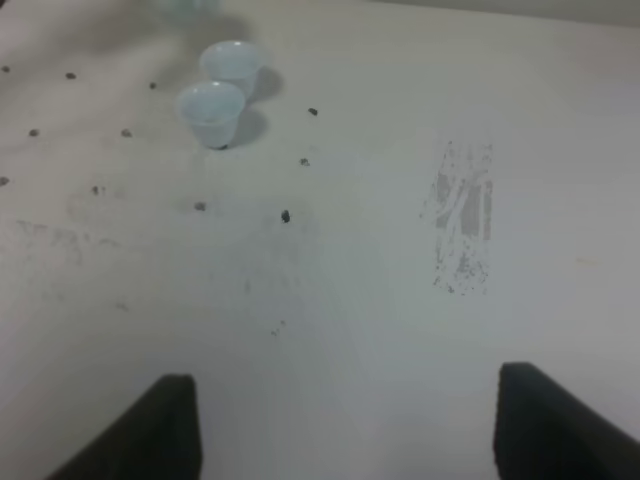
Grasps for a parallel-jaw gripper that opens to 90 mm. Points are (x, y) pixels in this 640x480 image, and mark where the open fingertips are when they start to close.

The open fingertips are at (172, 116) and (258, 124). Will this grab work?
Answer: Yes

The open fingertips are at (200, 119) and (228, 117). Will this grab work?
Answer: No

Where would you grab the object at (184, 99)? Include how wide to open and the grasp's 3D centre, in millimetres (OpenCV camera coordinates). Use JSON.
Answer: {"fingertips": [[169, 131], [258, 118]], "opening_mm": 88, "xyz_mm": [-105, -98, 500]}

